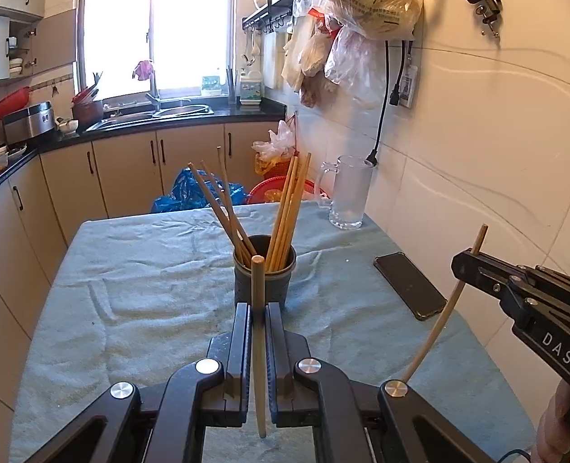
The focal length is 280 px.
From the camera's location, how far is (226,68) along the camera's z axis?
170.2cm

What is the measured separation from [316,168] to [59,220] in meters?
1.515

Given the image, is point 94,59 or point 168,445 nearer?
point 168,445

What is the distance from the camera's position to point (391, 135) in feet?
2.365

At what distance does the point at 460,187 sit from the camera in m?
0.531

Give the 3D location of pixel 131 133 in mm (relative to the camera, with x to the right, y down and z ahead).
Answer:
(-787, -518, 1224)

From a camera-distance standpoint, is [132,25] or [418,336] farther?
[132,25]

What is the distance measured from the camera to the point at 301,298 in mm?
431

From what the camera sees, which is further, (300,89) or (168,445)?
(300,89)

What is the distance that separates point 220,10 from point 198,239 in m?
1.887

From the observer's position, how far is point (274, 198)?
106.6cm

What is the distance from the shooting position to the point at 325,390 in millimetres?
68

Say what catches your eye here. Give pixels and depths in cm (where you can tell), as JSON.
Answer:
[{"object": "stick", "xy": [259, 345]}, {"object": "cloth", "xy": [152, 291], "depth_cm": 40.5}]

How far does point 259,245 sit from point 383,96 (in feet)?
1.934

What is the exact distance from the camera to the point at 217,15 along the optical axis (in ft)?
4.937

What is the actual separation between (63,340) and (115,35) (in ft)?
6.740

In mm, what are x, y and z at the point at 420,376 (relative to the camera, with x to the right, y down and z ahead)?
(193, 197, 314)

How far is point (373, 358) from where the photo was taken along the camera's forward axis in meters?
0.343
